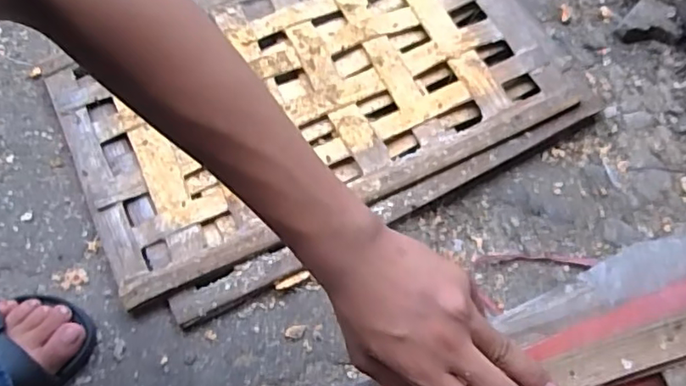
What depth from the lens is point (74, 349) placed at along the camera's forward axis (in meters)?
0.53

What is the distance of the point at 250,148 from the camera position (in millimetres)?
307

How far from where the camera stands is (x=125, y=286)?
558 mm

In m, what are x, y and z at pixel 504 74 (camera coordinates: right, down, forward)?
(0.192, -0.142, 0.685)

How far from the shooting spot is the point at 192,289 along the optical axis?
22.53 inches

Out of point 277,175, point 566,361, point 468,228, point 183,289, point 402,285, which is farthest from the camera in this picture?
point 468,228

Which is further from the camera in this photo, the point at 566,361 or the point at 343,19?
the point at 343,19

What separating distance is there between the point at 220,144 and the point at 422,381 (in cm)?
18.2

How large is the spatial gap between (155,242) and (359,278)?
31.1 cm

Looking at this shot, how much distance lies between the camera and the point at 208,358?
560mm

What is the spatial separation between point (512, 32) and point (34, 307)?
61.8 cm

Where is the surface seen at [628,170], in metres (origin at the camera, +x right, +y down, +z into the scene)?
(0.329, -0.026, 0.669)

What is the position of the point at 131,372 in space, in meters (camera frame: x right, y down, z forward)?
(-0.206, 0.174, 0.551)

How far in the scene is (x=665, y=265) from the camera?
1.560 feet

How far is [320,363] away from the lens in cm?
56.4

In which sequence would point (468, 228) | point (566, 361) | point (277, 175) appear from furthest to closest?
point (468, 228) > point (566, 361) > point (277, 175)

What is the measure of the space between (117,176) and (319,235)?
1.169 ft

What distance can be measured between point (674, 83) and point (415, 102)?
0.32 meters

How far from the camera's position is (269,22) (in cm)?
69.7

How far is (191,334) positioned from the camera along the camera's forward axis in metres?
0.57

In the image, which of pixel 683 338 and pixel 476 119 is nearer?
pixel 683 338

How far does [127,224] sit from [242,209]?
0.398 feet
